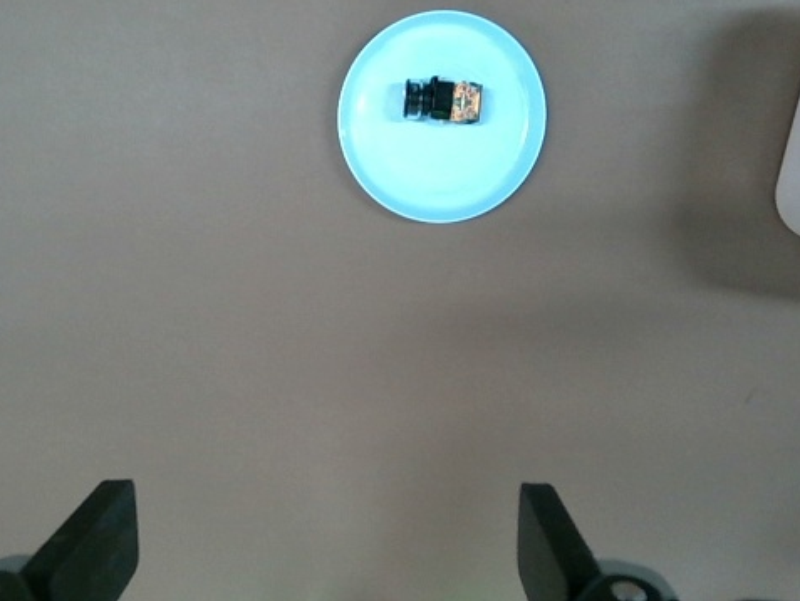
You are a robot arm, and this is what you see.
Work out how far the orange switch is from the camera's viewpoint.
about 56.6 centimetres
Judging by the image, how wide do you think the light blue plate is?
about 18.7 centimetres
What distance is the light blue plate from the camera at?
about 60.5 centimetres
